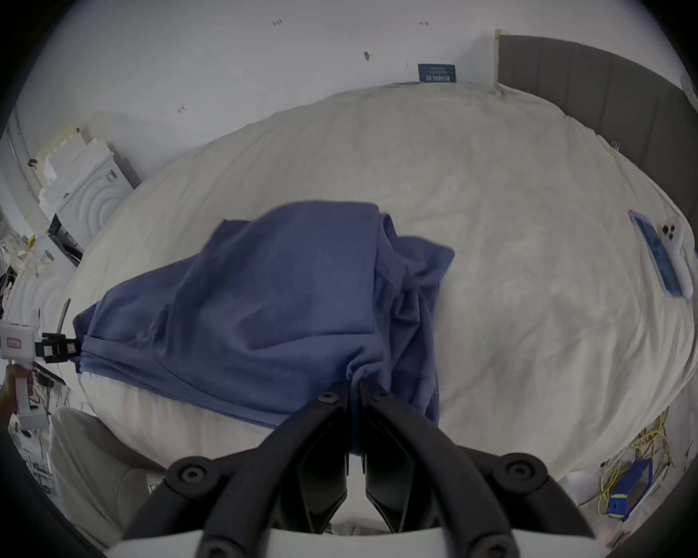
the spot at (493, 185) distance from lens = 8.8 inches
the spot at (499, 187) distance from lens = 8.6 inches
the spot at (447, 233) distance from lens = 7.8 inches
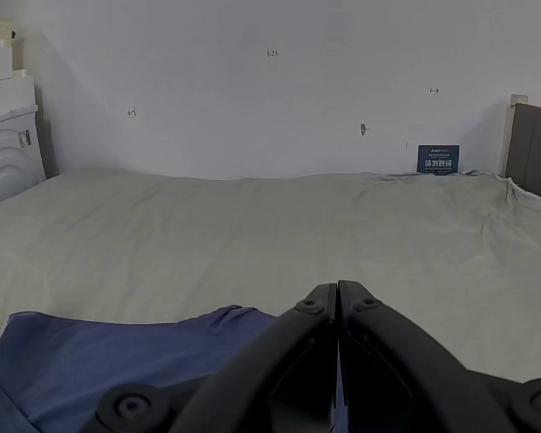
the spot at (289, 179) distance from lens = 42.5 inches
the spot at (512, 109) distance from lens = 30.4 inches
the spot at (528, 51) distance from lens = 27.8 inches
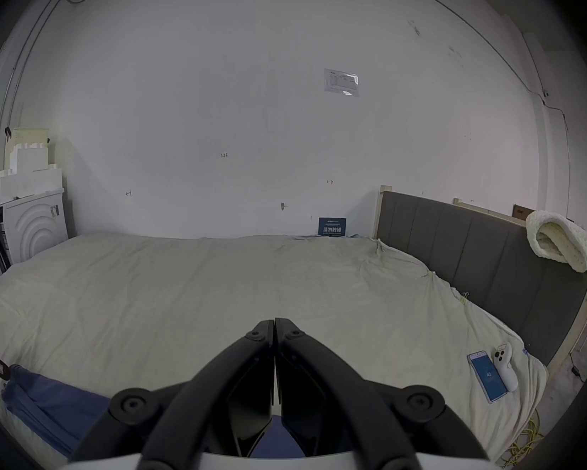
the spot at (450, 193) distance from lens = 51.9 inches
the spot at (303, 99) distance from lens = 38.9 inches
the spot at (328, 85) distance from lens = 38.5 inches
